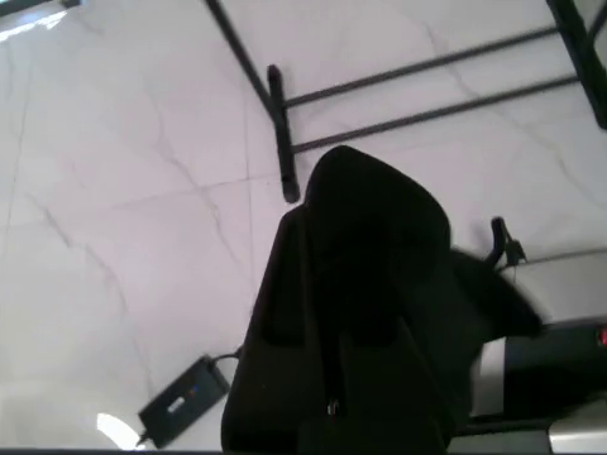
From the lens, the spot at pixel (138,228) is about 42.7 inches away.
From the lens, the spot at pixel (75,161) is about 47.9 inches away.
From the lens, the spot at pixel (122,87) is about 49.9 inches away.
From the lens, the spot at pixel (175,70) is about 48.8 inches away.
From the lens, the spot at pixel (286,106) is about 42.9 inches away.
From the lens, the spot at pixel (460,100) is about 39.5 inches away.
Looking through the camera, the spot at pixel (185,249) is about 40.6 inches away.
